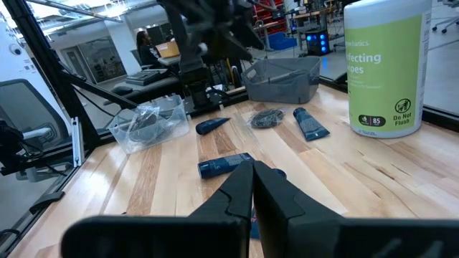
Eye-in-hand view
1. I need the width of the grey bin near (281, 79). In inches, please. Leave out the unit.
8.3
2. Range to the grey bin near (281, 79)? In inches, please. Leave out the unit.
25.6
